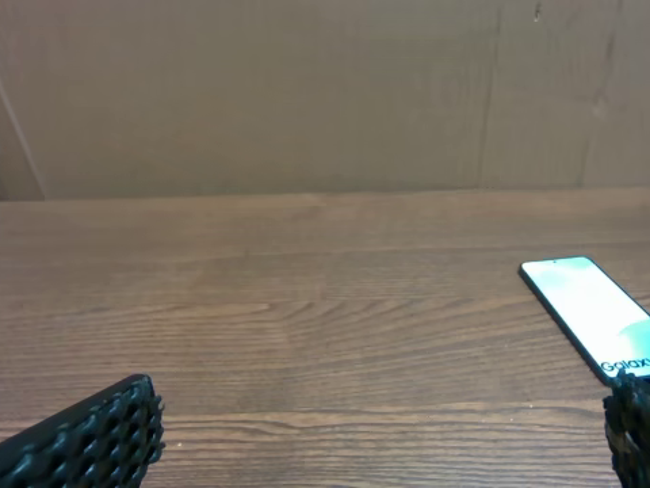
The side of the gripper that the phone is on is the right.
Along the camera's viewing axis, the phone is 0.344 m out.
